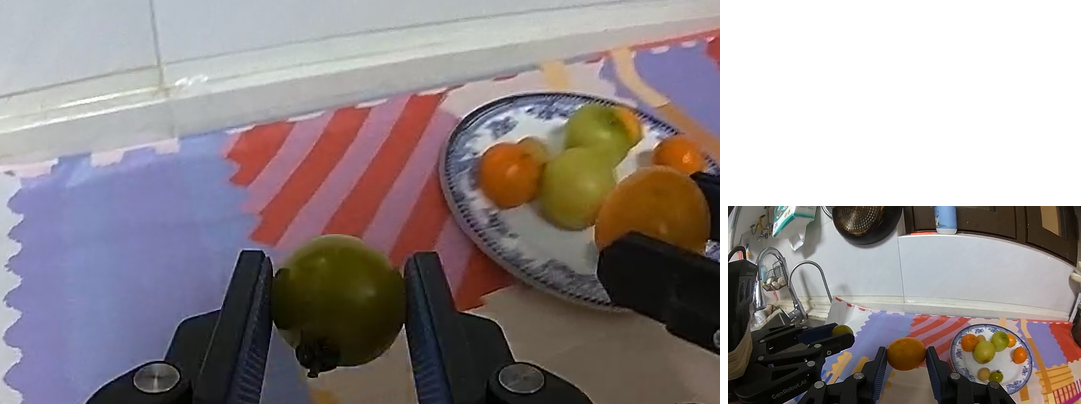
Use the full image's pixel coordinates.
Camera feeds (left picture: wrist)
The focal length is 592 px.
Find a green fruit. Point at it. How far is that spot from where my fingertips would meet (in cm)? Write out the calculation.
Where the fingertips would meet: pixel (336, 272), depth ≈ 13.1 cm
Green fruit: pixel (339, 301), depth ≈ 11.0 cm
Ahead = object depth - fingertip depth = 11.0 - 13.1 = -2.1 cm
Right of the fingertips ≈ 0.1 cm
Down from the fingertips ≈ 0.0 cm
Straight-line distance = √(ahead² + right² + down²) = √((-2.1)² + 0.1² + 0.0²) = 2.1 cm
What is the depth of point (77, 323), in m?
0.28
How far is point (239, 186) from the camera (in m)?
0.38
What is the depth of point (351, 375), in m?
0.27
